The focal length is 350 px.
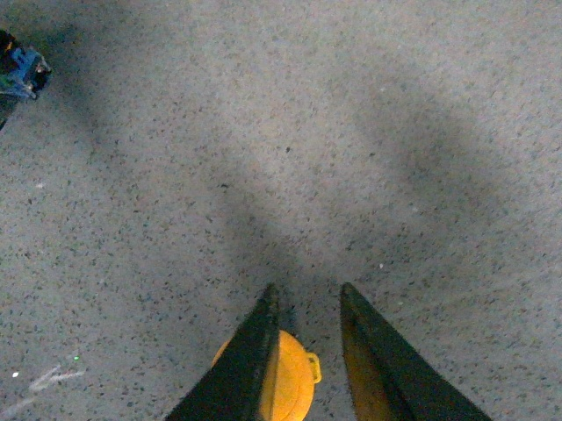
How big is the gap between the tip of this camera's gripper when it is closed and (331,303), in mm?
101

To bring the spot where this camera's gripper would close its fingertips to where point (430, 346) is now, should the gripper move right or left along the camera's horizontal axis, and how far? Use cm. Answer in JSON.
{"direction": "right", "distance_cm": 7.2}

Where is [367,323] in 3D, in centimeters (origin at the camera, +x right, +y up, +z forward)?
(2.0, -2.5, 8.0)

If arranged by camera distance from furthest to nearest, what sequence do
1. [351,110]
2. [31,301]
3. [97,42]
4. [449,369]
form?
[97,42]
[351,110]
[31,301]
[449,369]

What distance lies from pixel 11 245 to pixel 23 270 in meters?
0.02

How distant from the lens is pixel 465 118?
241 mm

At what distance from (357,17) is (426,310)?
0.23 metres

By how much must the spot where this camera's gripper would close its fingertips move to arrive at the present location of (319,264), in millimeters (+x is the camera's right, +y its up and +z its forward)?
(14, -6, 104)

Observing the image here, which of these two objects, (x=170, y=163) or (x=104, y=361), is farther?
(x=170, y=163)

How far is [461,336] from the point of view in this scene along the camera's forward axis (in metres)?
0.19

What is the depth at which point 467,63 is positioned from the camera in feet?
0.85

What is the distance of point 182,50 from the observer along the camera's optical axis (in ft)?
0.87

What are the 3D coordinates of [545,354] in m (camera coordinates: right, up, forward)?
(0.139, -0.074, 0.182)

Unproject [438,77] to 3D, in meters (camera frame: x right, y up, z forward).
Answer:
(0.116, 0.101, 0.256)

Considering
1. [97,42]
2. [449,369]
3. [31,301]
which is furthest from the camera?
[97,42]

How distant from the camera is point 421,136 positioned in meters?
0.24

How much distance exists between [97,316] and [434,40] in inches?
12.00

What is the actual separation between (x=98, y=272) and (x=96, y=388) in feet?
0.21

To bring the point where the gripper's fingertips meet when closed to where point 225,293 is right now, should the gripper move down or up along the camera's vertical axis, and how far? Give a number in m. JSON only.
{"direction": "down", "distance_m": 0.022}

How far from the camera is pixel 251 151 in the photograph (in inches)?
9.15

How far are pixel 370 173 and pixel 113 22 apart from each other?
0.772 feet

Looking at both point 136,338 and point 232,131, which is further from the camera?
point 232,131

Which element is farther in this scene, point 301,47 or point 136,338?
point 301,47

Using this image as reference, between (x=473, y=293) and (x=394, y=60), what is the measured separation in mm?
176

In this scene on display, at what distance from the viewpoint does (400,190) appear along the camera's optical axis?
0.22m

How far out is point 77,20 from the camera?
0.910 ft

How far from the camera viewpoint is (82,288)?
0.20 meters
